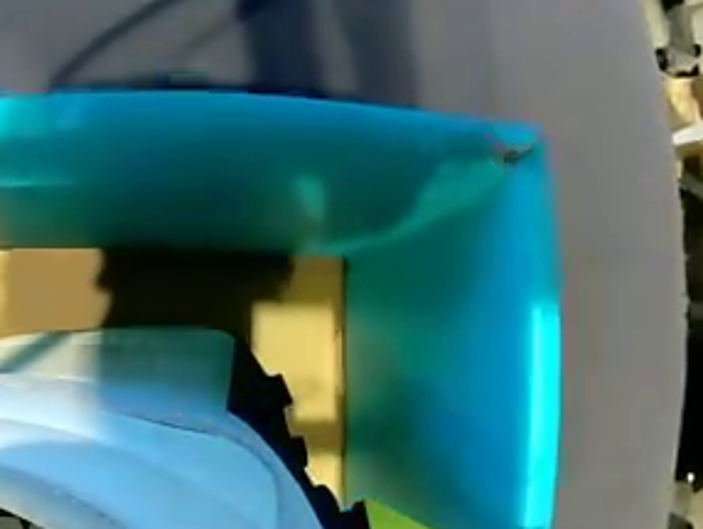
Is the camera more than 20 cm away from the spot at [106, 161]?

No.

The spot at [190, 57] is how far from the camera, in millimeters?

223 mm.

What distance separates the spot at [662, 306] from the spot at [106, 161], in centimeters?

32.1 cm.

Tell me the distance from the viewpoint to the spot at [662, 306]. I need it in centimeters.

29.2 cm.

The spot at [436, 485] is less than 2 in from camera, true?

No.

